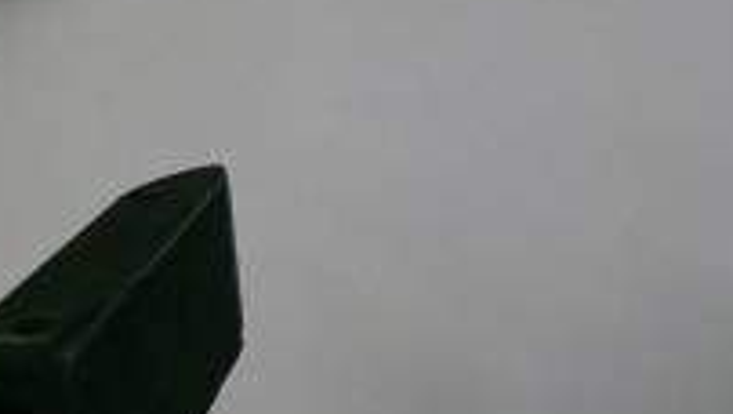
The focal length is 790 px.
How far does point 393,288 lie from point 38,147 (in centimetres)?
12.0

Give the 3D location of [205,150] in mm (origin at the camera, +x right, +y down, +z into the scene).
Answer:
(-45, -16, 232)

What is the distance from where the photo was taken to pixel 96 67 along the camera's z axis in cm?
26.3

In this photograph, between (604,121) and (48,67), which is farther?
(48,67)

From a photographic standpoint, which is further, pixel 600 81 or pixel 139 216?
pixel 600 81

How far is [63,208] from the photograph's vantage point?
0.23m

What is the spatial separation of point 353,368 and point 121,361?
0.379ft

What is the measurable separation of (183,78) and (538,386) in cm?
14.7

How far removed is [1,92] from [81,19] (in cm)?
3.6

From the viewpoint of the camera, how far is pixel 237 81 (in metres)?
0.25

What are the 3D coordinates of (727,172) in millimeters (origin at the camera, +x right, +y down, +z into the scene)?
(95, -9, 196)

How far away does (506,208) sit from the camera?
0.662 ft

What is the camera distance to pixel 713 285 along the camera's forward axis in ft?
0.59

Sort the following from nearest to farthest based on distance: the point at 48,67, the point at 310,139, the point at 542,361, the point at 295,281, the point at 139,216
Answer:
the point at 139,216, the point at 542,361, the point at 295,281, the point at 310,139, the point at 48,67

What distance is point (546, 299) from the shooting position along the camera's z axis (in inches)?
7.26

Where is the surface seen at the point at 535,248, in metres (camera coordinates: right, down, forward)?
(0.042, 0.010, 0.193)

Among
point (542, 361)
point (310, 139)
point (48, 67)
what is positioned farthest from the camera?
point (48, 67)

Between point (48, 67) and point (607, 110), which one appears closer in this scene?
point (607, 110)

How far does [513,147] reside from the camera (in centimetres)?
21.3

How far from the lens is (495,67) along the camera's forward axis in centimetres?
23.2

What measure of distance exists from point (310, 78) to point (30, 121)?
0.09m

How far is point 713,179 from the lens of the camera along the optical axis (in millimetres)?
195

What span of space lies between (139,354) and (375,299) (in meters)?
0.12
